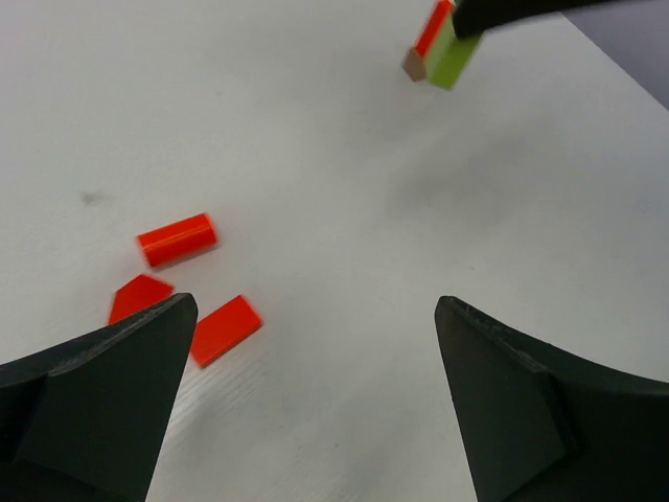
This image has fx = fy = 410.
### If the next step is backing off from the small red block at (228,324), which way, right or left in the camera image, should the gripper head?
Right

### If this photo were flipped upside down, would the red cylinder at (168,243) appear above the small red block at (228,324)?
No

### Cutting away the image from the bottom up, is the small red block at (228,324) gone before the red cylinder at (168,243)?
Yes

